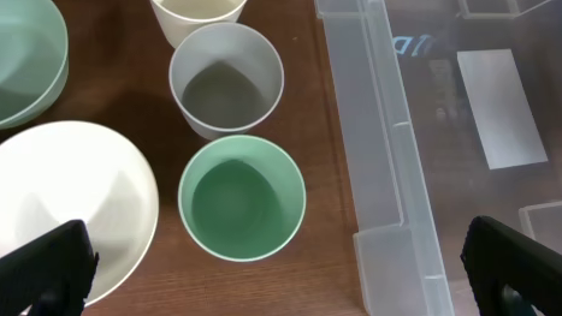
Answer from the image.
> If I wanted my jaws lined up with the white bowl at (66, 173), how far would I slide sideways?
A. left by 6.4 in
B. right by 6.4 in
A
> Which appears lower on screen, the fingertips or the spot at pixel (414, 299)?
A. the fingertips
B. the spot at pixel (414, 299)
B
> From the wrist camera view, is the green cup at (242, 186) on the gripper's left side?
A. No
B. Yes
B
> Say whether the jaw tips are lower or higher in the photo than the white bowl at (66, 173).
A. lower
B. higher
A
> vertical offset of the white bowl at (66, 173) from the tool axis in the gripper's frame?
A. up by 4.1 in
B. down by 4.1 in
B
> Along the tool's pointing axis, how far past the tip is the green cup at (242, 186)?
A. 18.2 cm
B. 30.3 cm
A
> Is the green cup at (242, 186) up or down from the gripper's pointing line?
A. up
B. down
B
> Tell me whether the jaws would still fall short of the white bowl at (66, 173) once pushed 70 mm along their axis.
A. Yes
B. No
A
